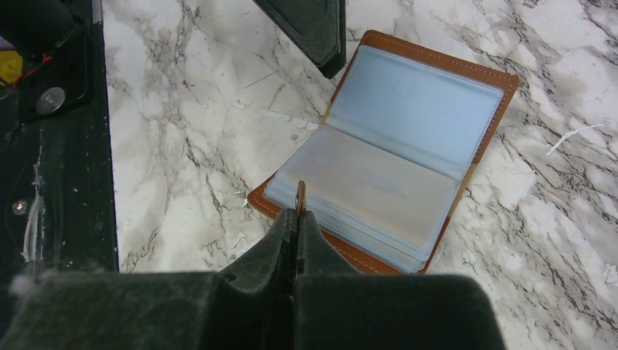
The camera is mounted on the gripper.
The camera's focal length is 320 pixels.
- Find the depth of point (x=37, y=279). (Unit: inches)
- ~8.8 in
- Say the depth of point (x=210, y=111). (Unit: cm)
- ~25.6 cm
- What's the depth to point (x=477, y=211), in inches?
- ~7.4 in
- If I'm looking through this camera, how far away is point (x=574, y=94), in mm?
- ~204 mm
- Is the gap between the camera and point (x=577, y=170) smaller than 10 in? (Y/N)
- Y
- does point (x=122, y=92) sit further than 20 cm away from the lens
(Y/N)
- Y
